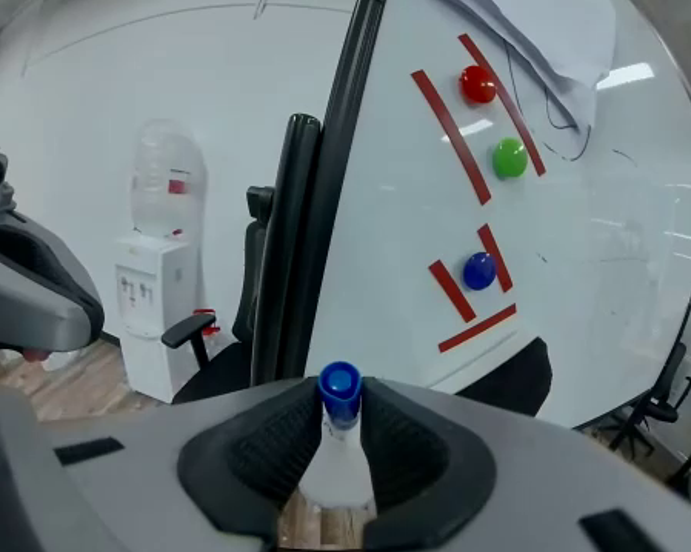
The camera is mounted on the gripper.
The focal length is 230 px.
Relative to the camera, point (217, 62) sits at a depth of 82cm.
The depth of point (311, 294) is 16cm.
Straight-line distance, point (228, 272) to point (311, 294): 108cm.
Of point (508, 354) and point (151, 312), the camera is farther from point (151, 312).
From where the picture was taken, point (228, 272) is about 108cm away.
